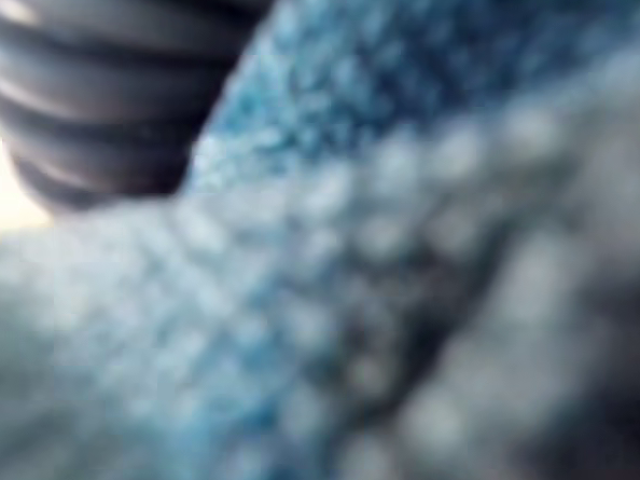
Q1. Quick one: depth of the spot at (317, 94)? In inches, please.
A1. 2.8

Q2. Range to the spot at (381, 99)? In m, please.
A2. 0.069

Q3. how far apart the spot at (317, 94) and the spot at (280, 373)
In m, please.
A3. 0.059

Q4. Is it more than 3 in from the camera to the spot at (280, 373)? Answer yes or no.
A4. No

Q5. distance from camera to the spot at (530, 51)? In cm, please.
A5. 5.1

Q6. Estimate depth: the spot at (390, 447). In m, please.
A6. 0.031

